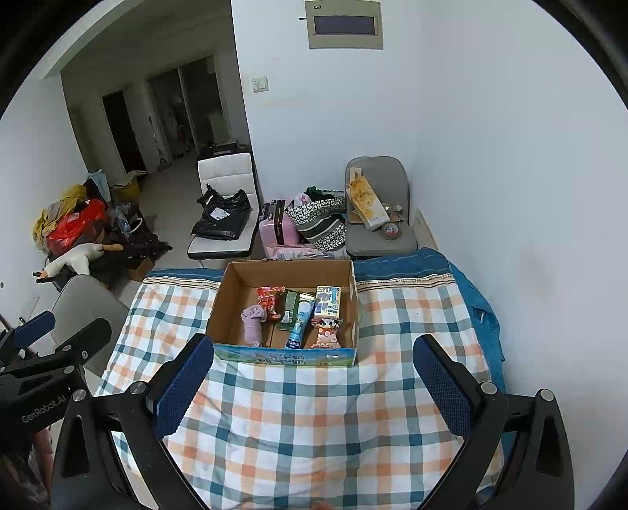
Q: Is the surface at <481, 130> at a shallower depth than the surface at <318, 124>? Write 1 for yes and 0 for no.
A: 1
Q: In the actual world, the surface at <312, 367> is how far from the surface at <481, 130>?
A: about 81.9 cm
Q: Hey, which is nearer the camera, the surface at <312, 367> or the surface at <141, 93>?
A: the surface at <312, 367>
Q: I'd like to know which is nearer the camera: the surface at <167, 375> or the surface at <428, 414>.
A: the surface at <167, 375>
